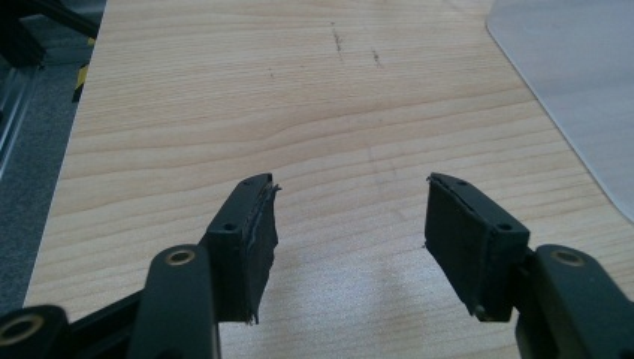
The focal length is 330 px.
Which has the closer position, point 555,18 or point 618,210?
point 618,210

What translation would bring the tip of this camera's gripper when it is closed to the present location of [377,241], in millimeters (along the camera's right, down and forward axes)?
(16, 19, 25)

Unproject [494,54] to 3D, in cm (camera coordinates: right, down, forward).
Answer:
(10.9, -7.7, 19.9)

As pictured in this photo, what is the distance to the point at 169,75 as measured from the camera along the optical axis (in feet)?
0.631

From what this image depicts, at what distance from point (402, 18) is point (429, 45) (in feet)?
0.103

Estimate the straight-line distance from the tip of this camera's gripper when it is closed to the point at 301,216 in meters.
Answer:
0.036

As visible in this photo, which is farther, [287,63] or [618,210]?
[287,63]

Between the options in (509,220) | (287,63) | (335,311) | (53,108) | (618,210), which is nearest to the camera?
(509,220)

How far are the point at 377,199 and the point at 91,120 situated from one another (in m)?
0.157

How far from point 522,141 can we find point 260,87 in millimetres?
143

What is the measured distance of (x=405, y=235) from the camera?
5.49 inches

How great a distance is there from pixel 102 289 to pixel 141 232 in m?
0.026

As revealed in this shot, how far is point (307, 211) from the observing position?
146 mm

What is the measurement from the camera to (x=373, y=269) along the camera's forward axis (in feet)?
0.433

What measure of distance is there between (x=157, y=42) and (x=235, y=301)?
197 millimetres

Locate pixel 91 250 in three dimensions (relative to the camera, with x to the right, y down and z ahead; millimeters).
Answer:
(-96, 30, 137)

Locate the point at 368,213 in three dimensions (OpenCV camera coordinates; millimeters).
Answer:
(23, 15, 145)

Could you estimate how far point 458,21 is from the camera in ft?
0.713

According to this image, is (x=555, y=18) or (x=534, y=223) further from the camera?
(x=555, y=18)

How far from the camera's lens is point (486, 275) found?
72 millimetres

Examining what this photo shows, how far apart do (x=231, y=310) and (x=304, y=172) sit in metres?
0.090

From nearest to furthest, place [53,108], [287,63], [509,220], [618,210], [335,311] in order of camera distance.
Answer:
[509,220], [335,311], [618,210], [287,63], [53,108]

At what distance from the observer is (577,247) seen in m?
0.135

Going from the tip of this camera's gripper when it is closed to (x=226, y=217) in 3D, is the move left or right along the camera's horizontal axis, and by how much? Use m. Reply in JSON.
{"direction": "left", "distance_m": 0.031}

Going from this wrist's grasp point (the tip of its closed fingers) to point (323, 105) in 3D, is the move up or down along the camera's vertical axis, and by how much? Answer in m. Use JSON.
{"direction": "up", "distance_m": 0.048}

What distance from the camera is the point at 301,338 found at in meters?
0.119

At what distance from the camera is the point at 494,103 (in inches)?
7.03
